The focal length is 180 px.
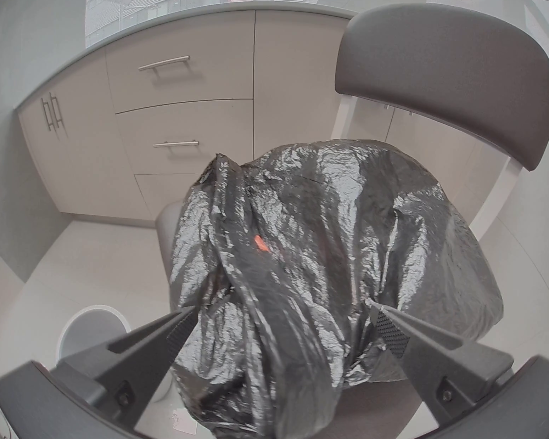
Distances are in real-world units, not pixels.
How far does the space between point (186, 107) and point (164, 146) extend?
0.454ft

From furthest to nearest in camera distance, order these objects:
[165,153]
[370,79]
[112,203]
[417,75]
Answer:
[112,203] → [165,153] → [370,79] → [417,75]

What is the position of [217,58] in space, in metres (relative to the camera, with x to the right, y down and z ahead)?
(-0.138, -0.382, 0.342)

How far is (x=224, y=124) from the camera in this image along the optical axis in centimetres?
45.4

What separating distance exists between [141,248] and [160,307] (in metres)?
0.327

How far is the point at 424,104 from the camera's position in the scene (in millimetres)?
206

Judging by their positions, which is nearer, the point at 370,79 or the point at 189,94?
the point at 370,79

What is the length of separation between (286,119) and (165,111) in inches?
13.44

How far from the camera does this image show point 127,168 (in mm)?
543

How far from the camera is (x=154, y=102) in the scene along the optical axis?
0.404 metres

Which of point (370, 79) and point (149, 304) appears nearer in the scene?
point (370, 79)

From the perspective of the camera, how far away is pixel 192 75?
365 millimetres

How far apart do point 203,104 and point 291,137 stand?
0.831 feet

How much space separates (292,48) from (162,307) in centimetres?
84.5

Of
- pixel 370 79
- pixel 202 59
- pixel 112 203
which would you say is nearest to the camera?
pixel 370 79

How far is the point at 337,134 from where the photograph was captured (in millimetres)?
376

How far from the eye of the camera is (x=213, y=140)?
48.6cm

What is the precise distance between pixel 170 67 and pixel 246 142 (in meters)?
0.292

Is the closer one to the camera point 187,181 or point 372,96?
point 372,96

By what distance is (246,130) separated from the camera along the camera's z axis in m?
0.467

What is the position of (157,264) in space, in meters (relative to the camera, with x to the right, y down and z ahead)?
(-0.482, 0.186, 0.671)

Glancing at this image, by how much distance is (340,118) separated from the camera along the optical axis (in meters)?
0.359

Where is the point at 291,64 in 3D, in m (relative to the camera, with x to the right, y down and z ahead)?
(0.037, -0.363, 0.351)
